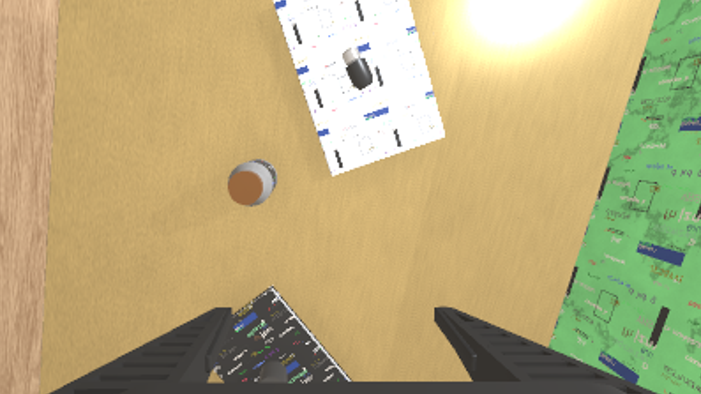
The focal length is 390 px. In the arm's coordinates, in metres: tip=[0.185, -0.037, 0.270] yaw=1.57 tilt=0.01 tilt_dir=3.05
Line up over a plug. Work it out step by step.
Plug: pixel (357, 68)
Where the gripper would land: (315, 198)
Gap right in the picture: about 0.040 m
Gap up in the picture: about 0.134 m
Picture right, in the arm's axes = (cos(yaw), sin(yaw)) = (cos(1.57), sin(1.57)) = (0.001, 1.000)
Picture up, in the arm's axes = (-sin(yaw), cos(yaw)) = (-1.000, 0.001)
Move = gap right * picture right + gap up * picture up = 0.040 * (0.001, 1.000) + 0.134 * (-1.000, 0.001) = (-0.134, 0.040) m
New position = tip + move = (0.185, -0.037) + (-0.134, 0.040) = (0.051, 0.003) m
Length of the move = sqrt((-0.134)^2 + 0.040^2) = 0.140 m
Lined up before moving (within 0.02 m)? 0.140 >= 0.02, so no
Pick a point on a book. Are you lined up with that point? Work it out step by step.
Book: pixel (387, 50)
Where the gripper would land: (315, 198)
Gap right in the picture: about 0.074 m
Gap up in the picture: about 0.155 m
Picture right, in the arm's axes = (cos(yaw), sin(yaw)) = (cos(1.57), sin(1.57)) = (0.001, 1.000)
Picture up, in the arm's axes = (-sin(yaw), cos(yaw)) = (-1.000, 0.001)
Move = gap right * picture right + gap up * picture up = 0.074 * (0.001, 1.000) + 0.155 * (-1.000, 0.001) = (-0.155, 0.074) m
New position = tip + move = (0.185, -0.037) + (-0.155, 0.074) = (0.030, 0.037) m
Length of the move = sqrt((-0.155)^2 + 0.074^2) = 0.172 m
Lined up (within 0.02 m)? 0.172 >= 0.02, so no
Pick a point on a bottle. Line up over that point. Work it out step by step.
Bottle: pixel (251, 182)
Where the gripper would land: (315, 198)
Gap right in the picture: about -0.058 m
Gap up in the picture: about 0.029 m
Picture right, in the arm's axes = (cos(yaw), sin(yaw)) = (cos(1.57), sin(1.57)) = (0.001, 1.000)
Picture up, in the arm's axes = (-sin(yaw), cos(yaw)) = (-1.000, 0.001)
Move = gap right * picture right + gap up * picture up = -0.058 * (0.001, 1.000) + 0.029 * (-1.000, 0.001) = (-0.029, -0.058) m
New position = tip + move = (0.185, -0.037) + (-0.029, -0.058) = (0.156, -0.095) m
Length of the move = sqrt((-0.029)^2 + (-0.058)^2) = 0.065 m
Lined up before moving (within 0.02 m)? 0.065 >= 0.02, so no
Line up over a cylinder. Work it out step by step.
Cylinder: pixel (274, 371)
Where the gripper would land: (315, 198)
Gap right in the picture: about -0.048 m
Gap up in the picture: about -0.197 m
Picture right, in the arm's axes = (cos(yaw), sin(yaw)) = (cos(1.57), sin(1.57)) = (0.001, 1.000)
Picture up, in the arm's axes = (-sin(yaw), cos(yaw)) = (-1.000, 0.001)
Move = gap right * picture right + gap up * picture up = -0.048 * (0.001, 1.000) + (-0.197) * (-1.000, 0.001) = (0.197, -0.048) m
New position = tip + move = (0.185, -0.037) + (0.197, -0.048) = (0.382, -0.085) m
Length of the move = sqrt(0.197^2 + (-0.048)^2) = 0.203 m
Lined up before moving (within 0.02 m)? 0.203 >= 0.02, so no
